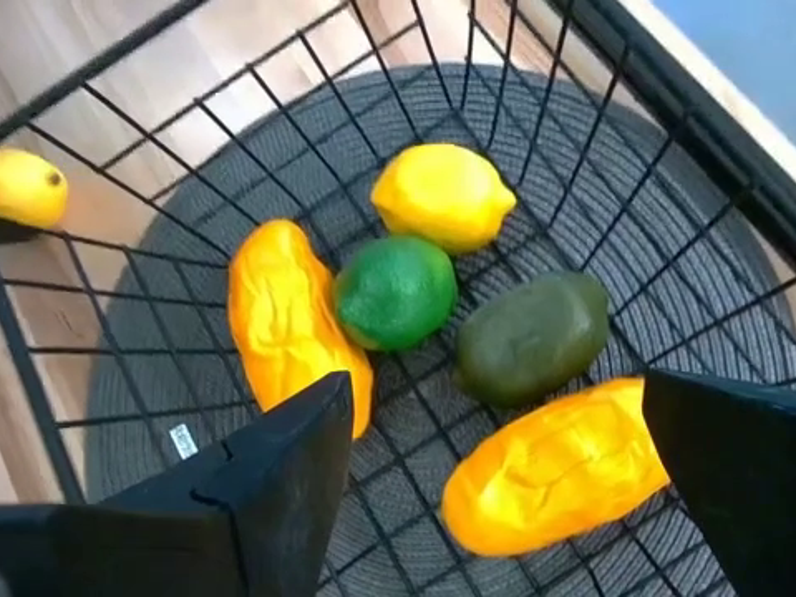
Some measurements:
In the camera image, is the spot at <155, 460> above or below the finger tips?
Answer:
In the camera image, the spot at <155, 460> is below the finger tips.
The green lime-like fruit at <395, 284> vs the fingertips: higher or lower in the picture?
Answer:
In the picture, the green lime-like fruit at <395, 284> appears higher than the fingertips.
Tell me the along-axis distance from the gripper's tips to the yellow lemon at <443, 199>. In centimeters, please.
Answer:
15.2 centimeters along the approach axis.
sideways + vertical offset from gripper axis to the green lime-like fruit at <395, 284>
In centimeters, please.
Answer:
The gripper should go 3.6 centimeters left and 2.3 centimeters down.
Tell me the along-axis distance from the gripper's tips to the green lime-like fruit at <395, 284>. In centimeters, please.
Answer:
13.2 centimeters along the approach axis.
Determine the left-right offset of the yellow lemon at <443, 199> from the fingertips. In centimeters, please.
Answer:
Close to 1.5 centimeters left.
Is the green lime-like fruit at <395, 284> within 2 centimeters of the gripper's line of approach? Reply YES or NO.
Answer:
NO
